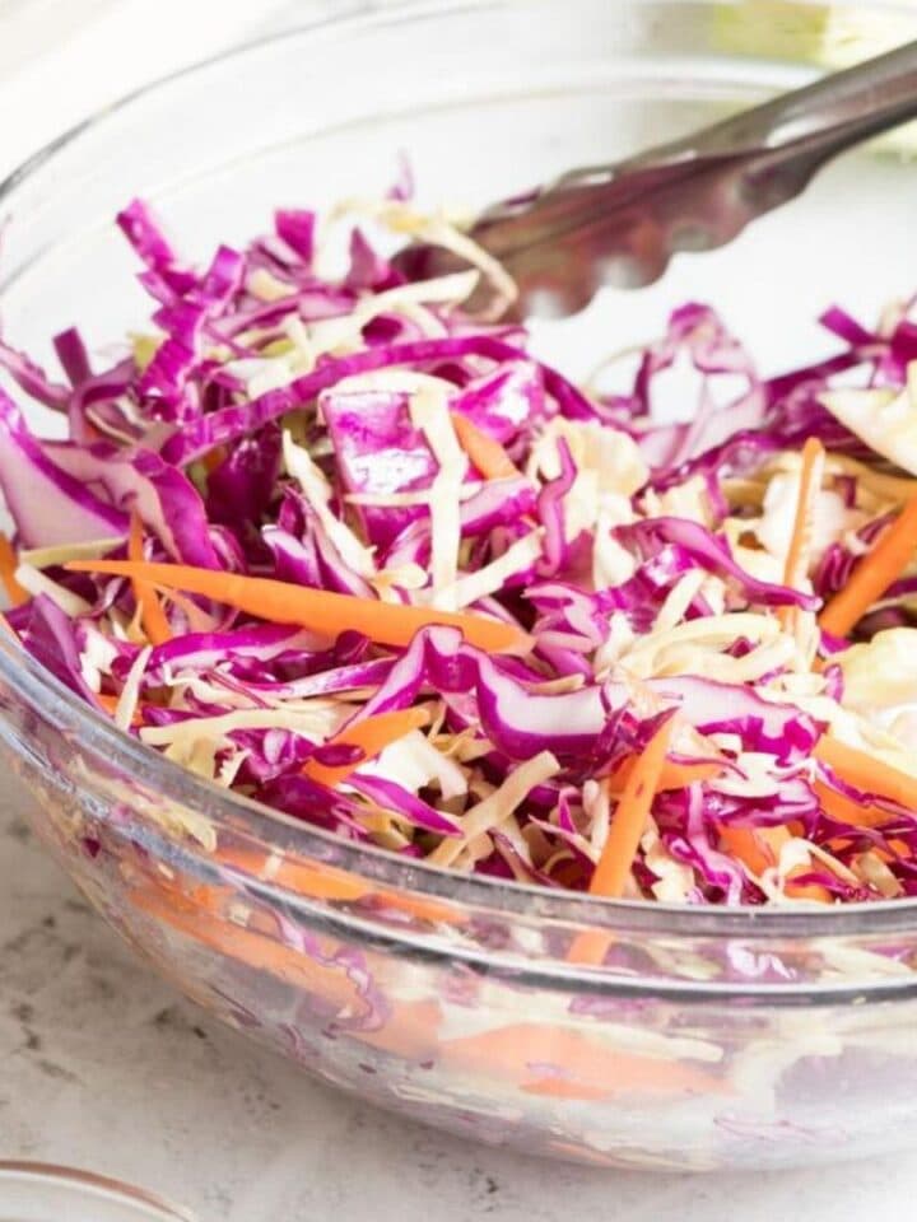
Question: Is the shredded carrot at pixel (311, 606) less than 550 millimetres away from where the picture was taken? (Y/N)
Answer: Y

Question: Depth-wise, which is further back, the spot at pixel (367, 822) or the spot at pixel (887, 355)?
Answer: That's the spot at pixel (887, 355).

Question: What distance separates the spot at pixel (800, 1001) from the camera?
Answer: It's roughly 355 millimetres from the lens.

